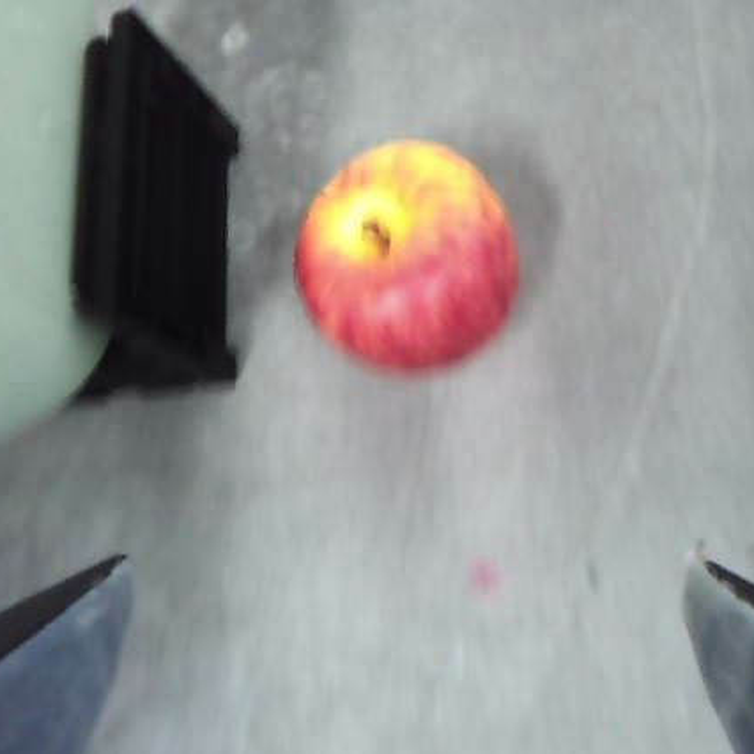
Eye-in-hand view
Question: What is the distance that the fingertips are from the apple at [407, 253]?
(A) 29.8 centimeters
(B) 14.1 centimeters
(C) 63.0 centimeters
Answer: B

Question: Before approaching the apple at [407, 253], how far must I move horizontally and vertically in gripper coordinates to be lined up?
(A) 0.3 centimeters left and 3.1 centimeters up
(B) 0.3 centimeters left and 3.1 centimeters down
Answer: A

